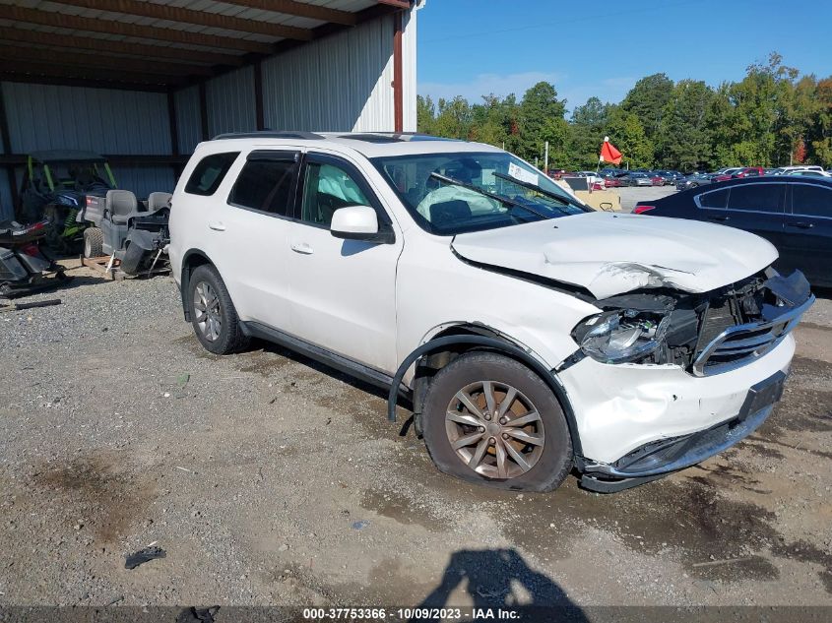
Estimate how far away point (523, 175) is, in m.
4.809
